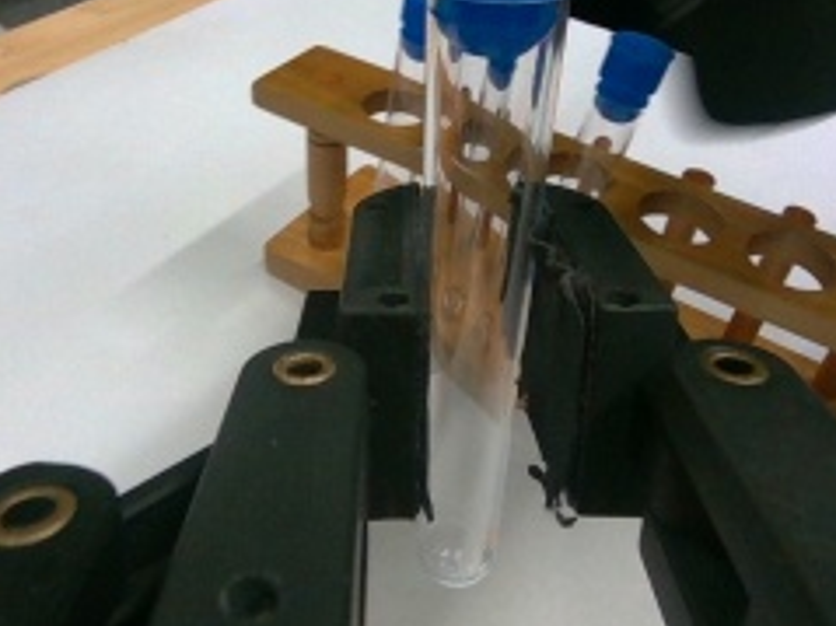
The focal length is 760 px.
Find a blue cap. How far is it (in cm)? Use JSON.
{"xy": [634, 61], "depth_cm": 19.0}
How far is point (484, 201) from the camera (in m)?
0.074
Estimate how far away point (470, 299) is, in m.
0.081
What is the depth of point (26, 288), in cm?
28.8
